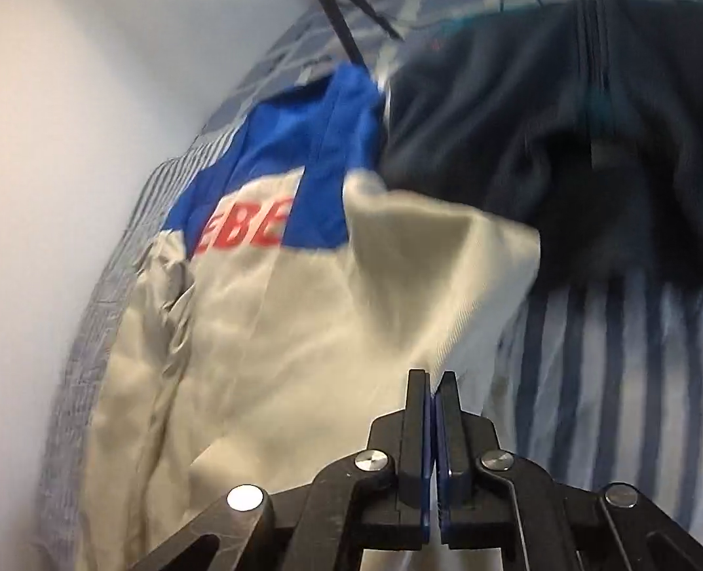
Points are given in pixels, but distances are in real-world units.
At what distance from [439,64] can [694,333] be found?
244 millimetres

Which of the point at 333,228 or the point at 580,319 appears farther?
the point at 333,228

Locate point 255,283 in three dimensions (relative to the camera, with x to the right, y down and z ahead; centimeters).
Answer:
(-8.1, -0.1, 33.3)

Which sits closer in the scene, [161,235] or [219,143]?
[161,235]

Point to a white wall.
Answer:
(14, 94)

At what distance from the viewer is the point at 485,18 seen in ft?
0.827

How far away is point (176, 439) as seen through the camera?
290mm

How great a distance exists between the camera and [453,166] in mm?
221

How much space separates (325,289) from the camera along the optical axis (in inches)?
10.98

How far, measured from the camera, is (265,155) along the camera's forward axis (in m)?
0.424

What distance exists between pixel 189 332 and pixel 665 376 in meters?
0.356

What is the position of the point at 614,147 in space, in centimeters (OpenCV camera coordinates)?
(13.9, -7.4, 17.4)

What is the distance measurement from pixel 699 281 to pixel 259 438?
0.275 m

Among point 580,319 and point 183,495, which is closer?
point 580,319

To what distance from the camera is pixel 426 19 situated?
0.499 meters

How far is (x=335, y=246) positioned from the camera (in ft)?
0.966

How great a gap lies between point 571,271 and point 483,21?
8.23 inches

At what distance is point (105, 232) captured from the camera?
0.613 meters
